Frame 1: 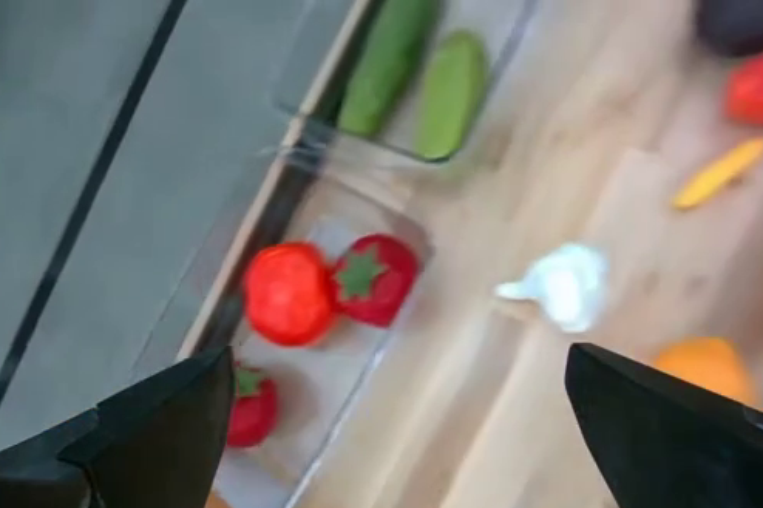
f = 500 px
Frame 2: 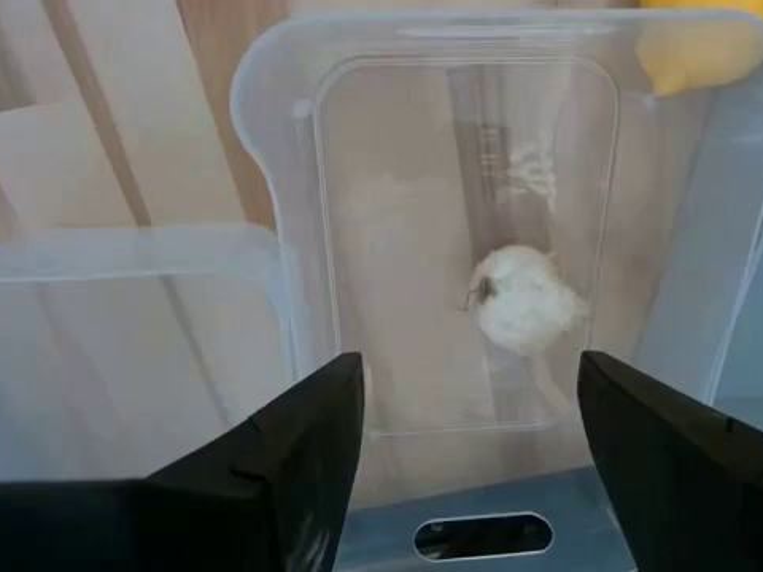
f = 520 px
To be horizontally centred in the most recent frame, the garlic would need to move left.
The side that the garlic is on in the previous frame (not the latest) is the right.
